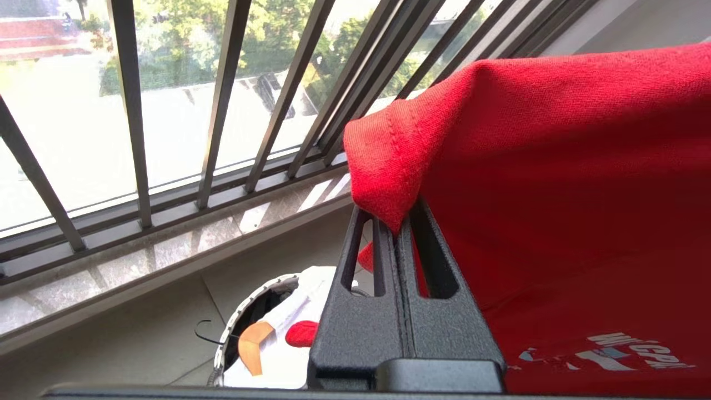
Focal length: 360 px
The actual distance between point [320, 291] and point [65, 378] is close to 0.63 m.
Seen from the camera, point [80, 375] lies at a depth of 0.86 m.
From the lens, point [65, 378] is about 0.84 m away.
